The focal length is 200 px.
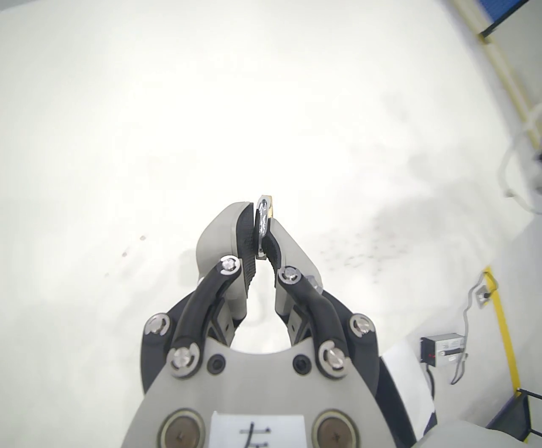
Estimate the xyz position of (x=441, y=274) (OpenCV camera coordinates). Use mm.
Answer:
(282, 80, 306)

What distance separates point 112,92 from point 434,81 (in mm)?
540

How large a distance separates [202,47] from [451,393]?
187.0 centimetres

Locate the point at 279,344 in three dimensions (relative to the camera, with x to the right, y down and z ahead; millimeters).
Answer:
(19, 141, 235)

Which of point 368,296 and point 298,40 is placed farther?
point 298,40

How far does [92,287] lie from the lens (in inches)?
7.67

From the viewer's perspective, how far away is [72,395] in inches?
7.04

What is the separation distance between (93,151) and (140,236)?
0.10 meters

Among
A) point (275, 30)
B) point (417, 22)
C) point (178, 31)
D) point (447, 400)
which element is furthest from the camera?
point (447, 400)

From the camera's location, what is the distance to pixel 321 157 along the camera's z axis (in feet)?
0.90

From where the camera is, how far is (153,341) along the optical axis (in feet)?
0.22

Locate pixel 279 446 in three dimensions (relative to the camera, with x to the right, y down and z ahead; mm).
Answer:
(4, 52, 44)

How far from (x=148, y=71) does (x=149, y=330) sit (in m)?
0.29

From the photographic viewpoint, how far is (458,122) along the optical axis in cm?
36.6

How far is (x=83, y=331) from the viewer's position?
0.618 feet

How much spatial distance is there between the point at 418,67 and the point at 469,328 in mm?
1552

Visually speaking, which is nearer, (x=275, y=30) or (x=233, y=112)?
(x=233, y=112)

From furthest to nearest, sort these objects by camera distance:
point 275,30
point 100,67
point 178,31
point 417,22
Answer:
1. point 417,22
2. point 275,30
3. point 178,31
4. point 100,67

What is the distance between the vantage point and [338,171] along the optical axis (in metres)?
0.28

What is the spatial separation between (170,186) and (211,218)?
0.06 meters

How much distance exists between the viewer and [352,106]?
0.983 feet

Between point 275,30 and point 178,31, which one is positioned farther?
point 275,30

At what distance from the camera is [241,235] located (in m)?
0.10
